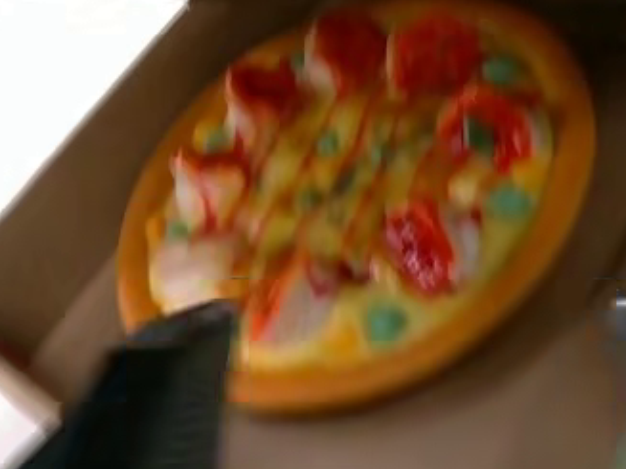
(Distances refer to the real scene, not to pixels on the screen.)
Between the point at column 460, row 167 and the point at column 418, row 106, the distance is 1.4 inches.
From the look of it, the point at column 500, row 177 is 8.1 inches from the camera.
For the point at column 460, row 167 versus the point at column 316, row 81, closer to the camera is the point at column 460, row 167.
The distance between the lens and the point at column 94, row 312 is 11.3 inches.
